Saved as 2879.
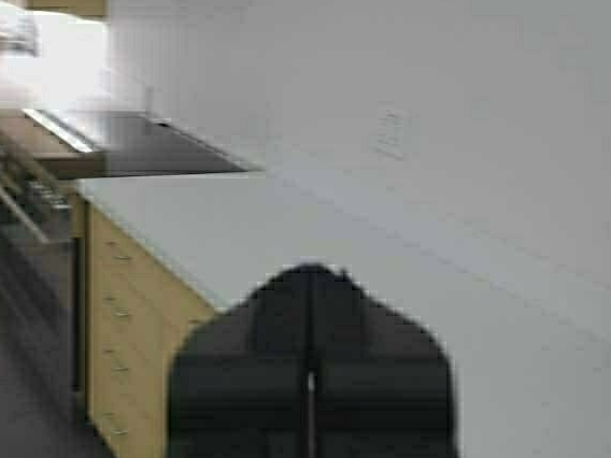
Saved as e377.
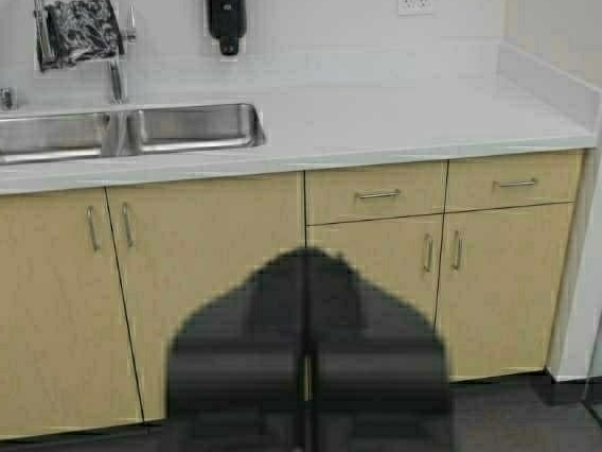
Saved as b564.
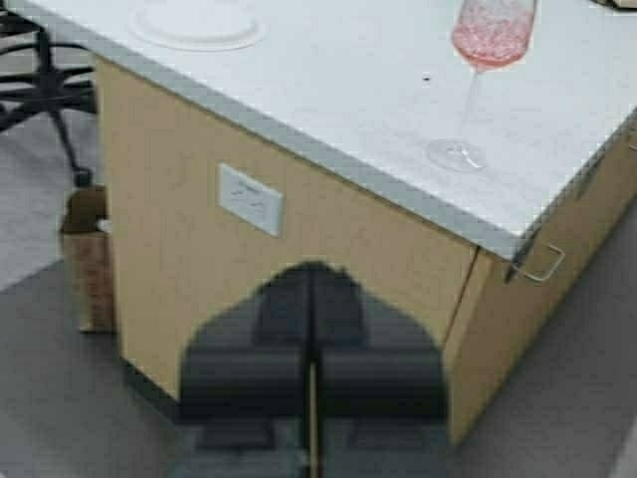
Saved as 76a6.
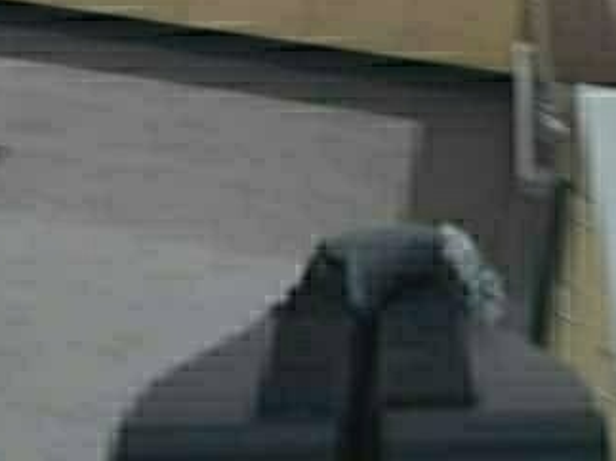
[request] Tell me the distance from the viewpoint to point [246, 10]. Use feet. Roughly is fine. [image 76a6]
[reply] 13
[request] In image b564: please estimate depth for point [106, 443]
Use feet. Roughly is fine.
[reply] 5
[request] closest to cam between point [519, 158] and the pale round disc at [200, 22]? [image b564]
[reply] point [519, 158]
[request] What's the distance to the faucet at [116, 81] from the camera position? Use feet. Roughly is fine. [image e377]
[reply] 6
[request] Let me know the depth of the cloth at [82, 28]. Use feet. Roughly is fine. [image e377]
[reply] 6
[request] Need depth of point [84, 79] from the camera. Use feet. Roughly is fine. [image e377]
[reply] 6
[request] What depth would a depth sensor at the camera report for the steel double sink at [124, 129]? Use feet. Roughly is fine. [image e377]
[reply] 6
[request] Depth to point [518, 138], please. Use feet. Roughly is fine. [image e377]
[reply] 5
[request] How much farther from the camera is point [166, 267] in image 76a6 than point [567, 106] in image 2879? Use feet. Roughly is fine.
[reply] 5
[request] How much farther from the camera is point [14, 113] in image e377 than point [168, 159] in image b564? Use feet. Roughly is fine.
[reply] 3
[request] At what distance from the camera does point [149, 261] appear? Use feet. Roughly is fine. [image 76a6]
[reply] 9
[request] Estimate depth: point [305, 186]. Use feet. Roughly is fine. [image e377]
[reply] 5
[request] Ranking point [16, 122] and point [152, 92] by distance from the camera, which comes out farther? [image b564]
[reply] point [16, 122]
